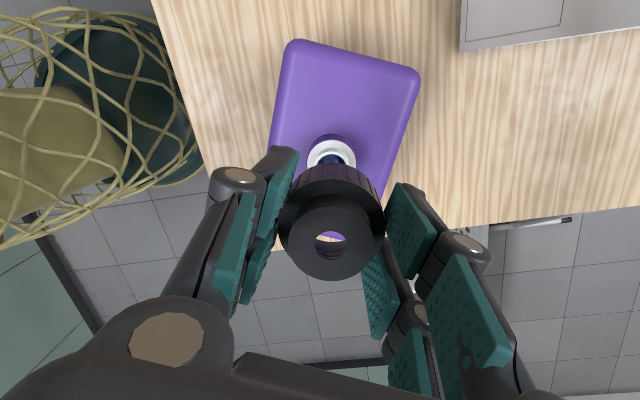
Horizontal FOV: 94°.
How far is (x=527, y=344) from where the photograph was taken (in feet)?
5.024

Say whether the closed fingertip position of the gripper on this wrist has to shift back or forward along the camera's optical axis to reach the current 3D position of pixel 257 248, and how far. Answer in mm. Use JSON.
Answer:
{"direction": "back", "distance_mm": 18}

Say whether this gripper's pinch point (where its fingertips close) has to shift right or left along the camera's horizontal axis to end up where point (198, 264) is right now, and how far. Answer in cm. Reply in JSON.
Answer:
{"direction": "left", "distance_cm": 2.7}

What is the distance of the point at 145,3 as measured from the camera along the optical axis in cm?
101.5

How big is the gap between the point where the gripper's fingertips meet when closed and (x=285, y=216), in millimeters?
21

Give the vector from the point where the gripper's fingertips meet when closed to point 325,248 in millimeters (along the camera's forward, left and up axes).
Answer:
(24, 2, -11)

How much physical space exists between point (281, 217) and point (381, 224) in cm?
4.3

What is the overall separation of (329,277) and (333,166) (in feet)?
0.161

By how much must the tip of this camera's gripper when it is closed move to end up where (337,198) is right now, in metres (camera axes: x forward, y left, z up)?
(-0.009, -0.002, 0.014)

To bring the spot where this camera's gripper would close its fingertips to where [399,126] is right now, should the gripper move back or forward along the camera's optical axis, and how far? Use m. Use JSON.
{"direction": "forward", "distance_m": 0.108}

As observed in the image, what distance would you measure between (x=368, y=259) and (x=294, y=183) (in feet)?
0.161

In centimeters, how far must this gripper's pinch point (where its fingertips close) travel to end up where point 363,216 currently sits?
1.8

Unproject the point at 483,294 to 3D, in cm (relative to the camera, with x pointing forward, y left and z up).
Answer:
(6.9, -3.8, -2.2)

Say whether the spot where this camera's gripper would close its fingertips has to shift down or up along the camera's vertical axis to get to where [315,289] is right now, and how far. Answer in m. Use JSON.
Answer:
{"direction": "down", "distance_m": 0.423}

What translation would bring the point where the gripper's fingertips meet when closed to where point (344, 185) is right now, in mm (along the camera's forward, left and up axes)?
(-6, -5, 20)

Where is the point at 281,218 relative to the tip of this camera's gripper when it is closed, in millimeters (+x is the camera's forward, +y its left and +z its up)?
(1, 22, 6)

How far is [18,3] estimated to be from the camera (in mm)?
1032

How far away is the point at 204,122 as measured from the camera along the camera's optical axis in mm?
366

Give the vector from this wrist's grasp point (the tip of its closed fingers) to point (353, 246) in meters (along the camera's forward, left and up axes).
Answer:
(-0.011, -0.008, -0.005)

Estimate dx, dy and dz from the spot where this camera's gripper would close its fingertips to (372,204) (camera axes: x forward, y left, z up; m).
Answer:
(-0.004, -0.017, 0.012)
